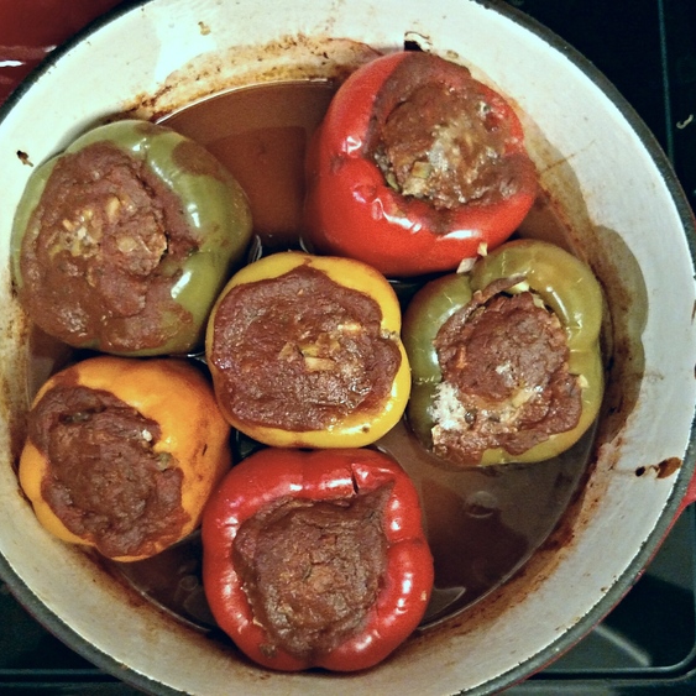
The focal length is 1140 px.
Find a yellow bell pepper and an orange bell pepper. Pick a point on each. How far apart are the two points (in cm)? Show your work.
Yellow bell pepper: pixel (309, 357), depth ≈ 39.3 cm
Orange bell pepper: pixel (103, 443), depth ≈ 39.4 cm
Offset across the image ≈ 7.7 cm
Depth offset = 39.4 - 39.3 = 0.1 cm
Straight-line distance = √(offset across the image² + depth offset²) = √(7.7² + 0.1²) = 7.7 cm
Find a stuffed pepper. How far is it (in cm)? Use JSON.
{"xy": [129, 239], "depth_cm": 40.2}
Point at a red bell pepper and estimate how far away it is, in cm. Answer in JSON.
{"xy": [398, 204], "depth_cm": 40.2}
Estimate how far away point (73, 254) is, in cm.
40.6
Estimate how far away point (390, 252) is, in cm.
41.5
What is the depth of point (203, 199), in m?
0.41
